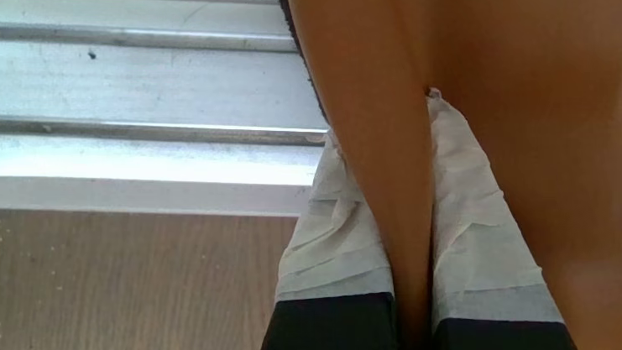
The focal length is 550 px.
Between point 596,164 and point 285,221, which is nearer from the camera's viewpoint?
point 596,164

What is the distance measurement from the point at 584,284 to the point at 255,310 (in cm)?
13.5

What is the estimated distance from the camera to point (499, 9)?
5.65 inches

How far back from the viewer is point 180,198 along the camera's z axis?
0.234m

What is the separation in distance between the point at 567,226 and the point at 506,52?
0.179 ft

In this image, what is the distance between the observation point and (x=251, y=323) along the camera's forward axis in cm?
24.3

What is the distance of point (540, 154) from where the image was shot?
15.5 cm

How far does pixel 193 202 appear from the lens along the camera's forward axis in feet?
0.769

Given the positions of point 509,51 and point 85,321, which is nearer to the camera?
point 509,51

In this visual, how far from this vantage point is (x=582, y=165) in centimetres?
15.5

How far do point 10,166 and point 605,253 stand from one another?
0.216 m

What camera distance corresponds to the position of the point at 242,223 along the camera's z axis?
0.239 metres

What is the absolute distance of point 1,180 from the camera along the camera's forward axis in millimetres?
222

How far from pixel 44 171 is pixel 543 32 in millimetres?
190

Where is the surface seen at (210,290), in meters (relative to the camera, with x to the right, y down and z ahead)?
(-0.043, 0.049, 0.240)

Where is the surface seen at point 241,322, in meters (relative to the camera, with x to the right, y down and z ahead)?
(-0.030, 0.063, 0.242)

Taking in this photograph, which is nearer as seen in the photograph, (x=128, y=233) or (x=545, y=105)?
(x=545, y=105)

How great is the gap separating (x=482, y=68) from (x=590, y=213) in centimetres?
5.4

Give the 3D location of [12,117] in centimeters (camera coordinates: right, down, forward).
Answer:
(-11.6, -2.2, 21.7)

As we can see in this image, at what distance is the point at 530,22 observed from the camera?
145mm
